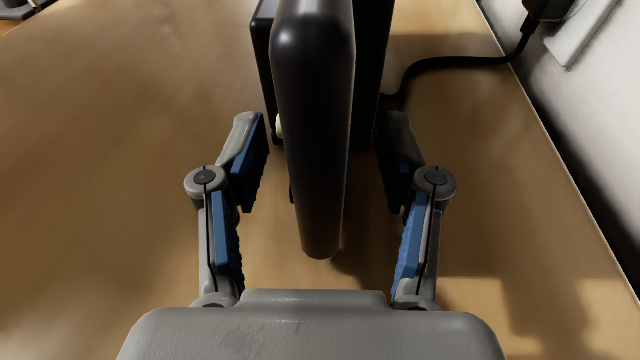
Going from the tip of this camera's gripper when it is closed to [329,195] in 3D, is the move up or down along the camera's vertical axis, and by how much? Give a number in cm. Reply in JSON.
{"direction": "down", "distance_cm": 2.1}

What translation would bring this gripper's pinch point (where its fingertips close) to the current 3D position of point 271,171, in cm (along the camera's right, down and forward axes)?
(-3.3, 1.0, 5.3)

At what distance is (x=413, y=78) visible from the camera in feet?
0.822

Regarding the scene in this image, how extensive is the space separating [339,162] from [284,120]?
21mm

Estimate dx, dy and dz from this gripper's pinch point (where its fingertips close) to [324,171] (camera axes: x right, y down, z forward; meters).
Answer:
(0.001, 0.013, -0.055)

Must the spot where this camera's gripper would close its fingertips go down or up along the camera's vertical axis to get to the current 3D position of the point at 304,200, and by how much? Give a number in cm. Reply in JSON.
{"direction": "down", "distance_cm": 2.3}

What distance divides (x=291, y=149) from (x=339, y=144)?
0.51 inches

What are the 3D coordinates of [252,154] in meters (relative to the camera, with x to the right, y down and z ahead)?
(-0.028, -0.011, 0.120)

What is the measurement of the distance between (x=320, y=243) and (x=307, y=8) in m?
0.086

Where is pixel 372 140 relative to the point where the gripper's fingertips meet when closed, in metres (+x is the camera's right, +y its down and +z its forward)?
(0.037, -0.013, 0.069)

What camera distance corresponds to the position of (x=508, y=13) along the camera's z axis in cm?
31.0

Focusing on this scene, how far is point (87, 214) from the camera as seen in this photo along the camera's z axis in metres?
0.171

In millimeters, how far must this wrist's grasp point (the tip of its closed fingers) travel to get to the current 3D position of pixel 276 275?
70

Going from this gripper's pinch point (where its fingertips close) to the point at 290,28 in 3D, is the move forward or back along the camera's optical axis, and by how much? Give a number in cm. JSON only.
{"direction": "back", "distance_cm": 8.2}

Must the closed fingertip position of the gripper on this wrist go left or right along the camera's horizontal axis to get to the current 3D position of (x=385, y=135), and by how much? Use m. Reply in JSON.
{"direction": "right", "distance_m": 0.028}

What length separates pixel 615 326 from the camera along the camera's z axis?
128 millimetres

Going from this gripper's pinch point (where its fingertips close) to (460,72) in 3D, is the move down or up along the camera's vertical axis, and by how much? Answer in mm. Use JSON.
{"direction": "up", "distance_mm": 81}

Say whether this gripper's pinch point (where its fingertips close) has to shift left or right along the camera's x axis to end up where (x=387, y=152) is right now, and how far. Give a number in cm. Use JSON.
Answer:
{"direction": "right", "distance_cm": 2.9}

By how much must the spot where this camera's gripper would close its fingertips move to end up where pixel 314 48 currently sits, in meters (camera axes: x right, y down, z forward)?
(-0.002, -0.009, -0.082)

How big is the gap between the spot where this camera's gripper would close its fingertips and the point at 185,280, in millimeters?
97
